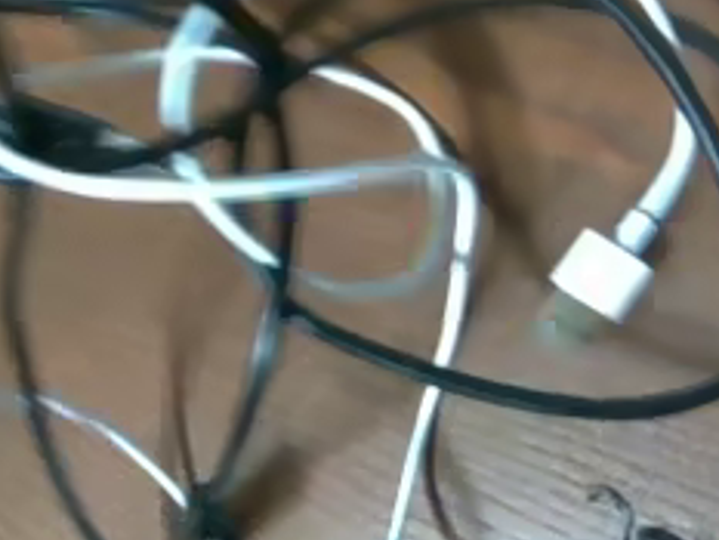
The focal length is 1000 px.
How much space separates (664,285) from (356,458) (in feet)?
0.274

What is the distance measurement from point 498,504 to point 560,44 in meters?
0.106

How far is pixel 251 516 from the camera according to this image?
26.1 cm

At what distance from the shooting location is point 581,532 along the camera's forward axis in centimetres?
21.9

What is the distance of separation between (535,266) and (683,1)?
6.5cm

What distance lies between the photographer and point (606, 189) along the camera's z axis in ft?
0.744

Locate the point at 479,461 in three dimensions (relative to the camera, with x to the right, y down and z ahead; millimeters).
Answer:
(27, 44, 232)

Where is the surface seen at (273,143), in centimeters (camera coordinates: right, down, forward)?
(-2.4, -3.5, 27.4)

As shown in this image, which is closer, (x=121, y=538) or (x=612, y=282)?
(x=612, y=282)

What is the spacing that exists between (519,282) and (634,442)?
43 mm

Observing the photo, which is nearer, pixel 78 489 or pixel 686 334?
pixel 686 334

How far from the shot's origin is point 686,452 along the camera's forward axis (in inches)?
8.30

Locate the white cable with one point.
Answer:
[430,192]

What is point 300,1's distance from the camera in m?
0.276

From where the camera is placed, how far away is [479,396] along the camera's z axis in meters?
0.233

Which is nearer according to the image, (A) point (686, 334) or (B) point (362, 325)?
(A) point (686, 334)

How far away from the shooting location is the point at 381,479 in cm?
24.4

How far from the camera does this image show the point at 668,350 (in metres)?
0.215
